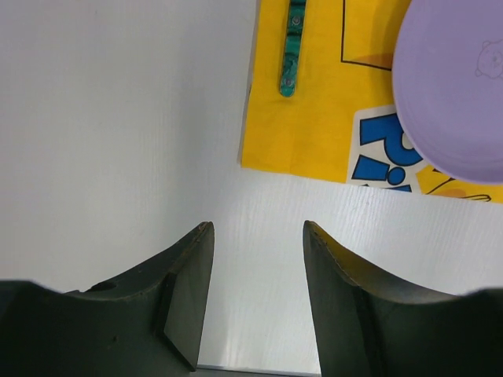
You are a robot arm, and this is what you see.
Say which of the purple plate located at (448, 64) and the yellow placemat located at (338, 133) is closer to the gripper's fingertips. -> Should be the yellow placemat.
